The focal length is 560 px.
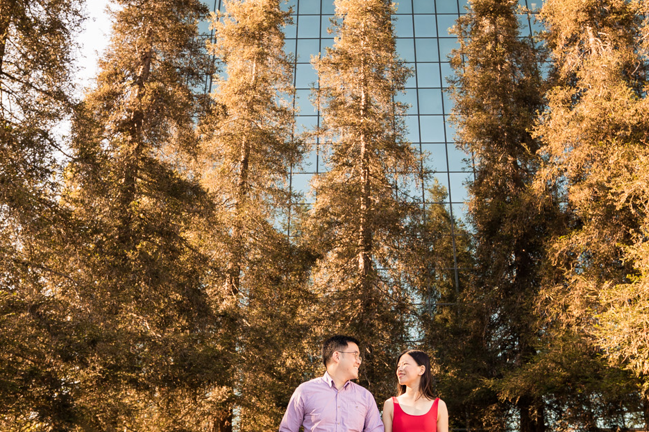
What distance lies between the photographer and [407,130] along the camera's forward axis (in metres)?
25.8

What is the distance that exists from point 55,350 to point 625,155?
11.3m

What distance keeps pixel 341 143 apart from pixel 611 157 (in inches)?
340

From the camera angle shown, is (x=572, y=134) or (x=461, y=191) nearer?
(x=572, y=134)

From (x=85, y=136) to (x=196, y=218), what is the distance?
4.53 meters

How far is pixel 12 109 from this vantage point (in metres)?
9.82

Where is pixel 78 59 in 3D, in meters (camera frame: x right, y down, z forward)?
(-4.25, -2.70, 10.24)

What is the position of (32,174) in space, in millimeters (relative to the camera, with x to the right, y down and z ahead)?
(-4042, -558, 8186)

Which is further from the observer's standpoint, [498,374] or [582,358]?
[498,374]

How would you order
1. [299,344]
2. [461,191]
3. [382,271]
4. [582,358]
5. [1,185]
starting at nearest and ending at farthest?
[1,185]
[582,358]
[299,344]
[382,271]
[461,191]

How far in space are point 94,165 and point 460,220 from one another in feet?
57.3

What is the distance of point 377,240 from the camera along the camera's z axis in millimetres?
17172

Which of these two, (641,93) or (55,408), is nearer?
(55,408)

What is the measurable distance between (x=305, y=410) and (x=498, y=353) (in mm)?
14545

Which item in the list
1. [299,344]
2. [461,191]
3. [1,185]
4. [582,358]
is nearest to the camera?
[1,185]

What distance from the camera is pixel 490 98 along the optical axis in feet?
61.3

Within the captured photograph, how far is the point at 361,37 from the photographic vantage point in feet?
63.9

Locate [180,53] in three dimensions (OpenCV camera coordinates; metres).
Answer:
(-3.44, -3.94, 14.16)

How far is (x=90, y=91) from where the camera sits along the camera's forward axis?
42.0ft

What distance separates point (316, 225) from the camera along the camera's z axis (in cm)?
1695

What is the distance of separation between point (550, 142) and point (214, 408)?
1078cm

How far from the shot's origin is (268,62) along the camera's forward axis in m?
18.5

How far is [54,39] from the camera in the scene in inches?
389
